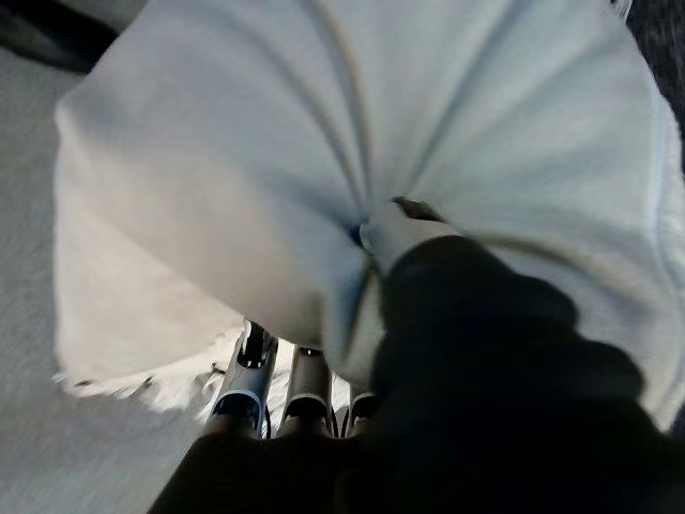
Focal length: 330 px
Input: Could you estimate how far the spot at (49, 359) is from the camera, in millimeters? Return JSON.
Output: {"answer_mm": 278}
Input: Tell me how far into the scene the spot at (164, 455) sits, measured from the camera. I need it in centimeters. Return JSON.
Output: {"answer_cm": 29.6}
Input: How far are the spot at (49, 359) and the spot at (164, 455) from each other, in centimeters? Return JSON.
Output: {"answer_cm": 12.8}
